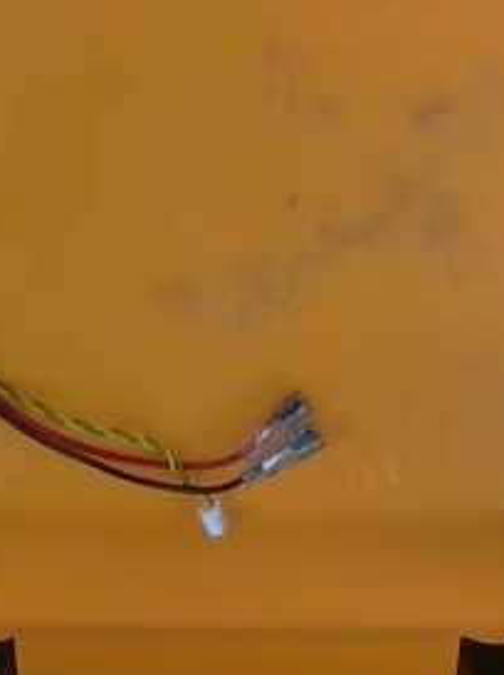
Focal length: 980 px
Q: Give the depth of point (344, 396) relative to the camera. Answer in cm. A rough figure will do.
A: 26
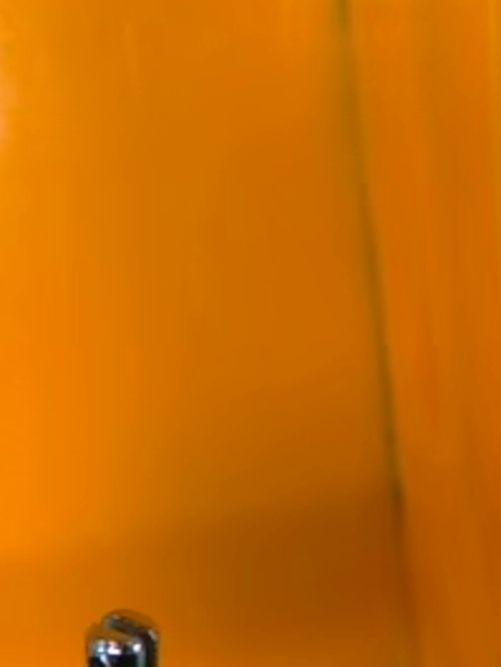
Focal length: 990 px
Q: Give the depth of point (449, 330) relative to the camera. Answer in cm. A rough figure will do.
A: 19
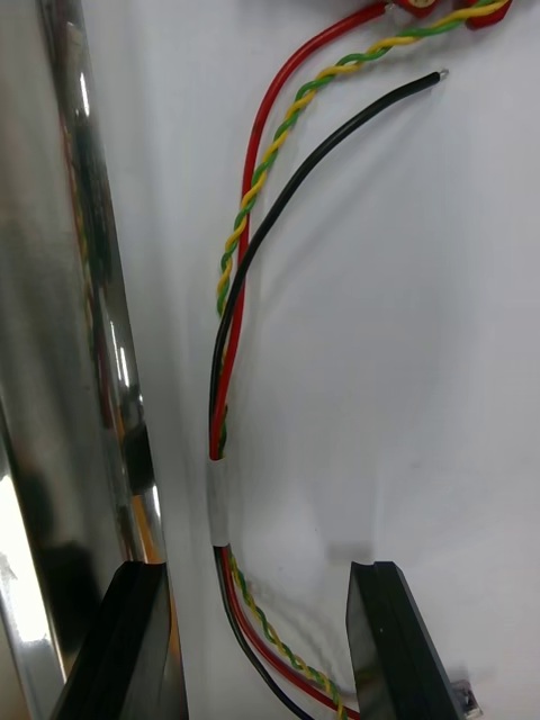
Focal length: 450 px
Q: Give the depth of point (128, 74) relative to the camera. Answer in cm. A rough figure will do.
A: 8
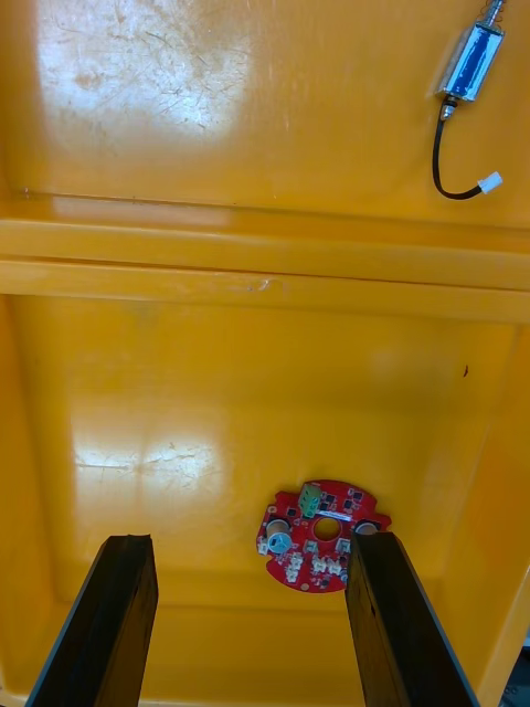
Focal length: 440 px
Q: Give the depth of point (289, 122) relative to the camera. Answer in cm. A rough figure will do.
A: 22
